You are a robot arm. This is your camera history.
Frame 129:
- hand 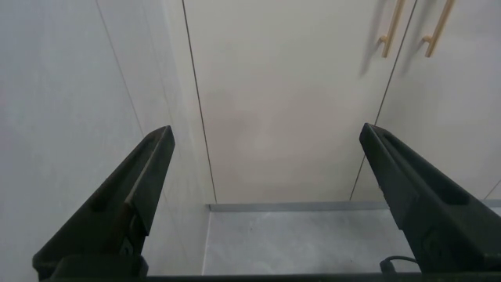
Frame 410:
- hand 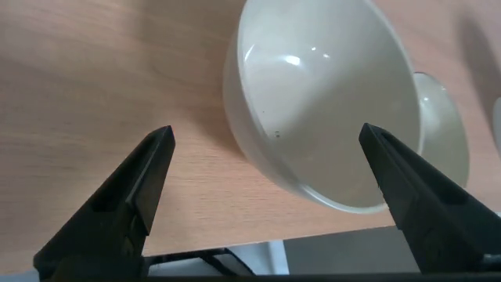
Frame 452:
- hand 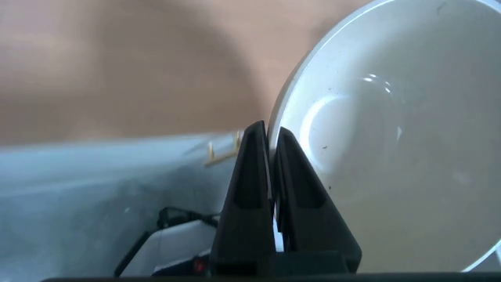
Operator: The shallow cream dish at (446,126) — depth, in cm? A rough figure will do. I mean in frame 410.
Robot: 30 cm.
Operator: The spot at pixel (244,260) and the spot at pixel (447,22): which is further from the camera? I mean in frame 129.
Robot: The spot at pixel (244,260) sits farther back.
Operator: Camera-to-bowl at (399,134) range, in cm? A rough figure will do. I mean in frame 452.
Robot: Somewhere near 16 cm.
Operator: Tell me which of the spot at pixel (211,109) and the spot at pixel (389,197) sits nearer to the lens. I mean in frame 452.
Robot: The spot at pixel (389,197) is closer.
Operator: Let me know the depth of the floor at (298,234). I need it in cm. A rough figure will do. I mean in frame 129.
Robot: 79 cm, roughly.
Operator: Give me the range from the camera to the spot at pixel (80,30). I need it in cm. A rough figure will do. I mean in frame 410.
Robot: About 14 cm.
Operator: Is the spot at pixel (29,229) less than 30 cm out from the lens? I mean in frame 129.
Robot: yes
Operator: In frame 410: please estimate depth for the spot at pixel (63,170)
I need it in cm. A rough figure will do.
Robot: Roughly 13 cm.
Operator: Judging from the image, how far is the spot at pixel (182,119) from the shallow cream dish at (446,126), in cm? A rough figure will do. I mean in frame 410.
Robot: I get 31 cm.
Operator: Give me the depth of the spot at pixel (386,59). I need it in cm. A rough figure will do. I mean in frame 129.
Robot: Its depth is about 49 cm.
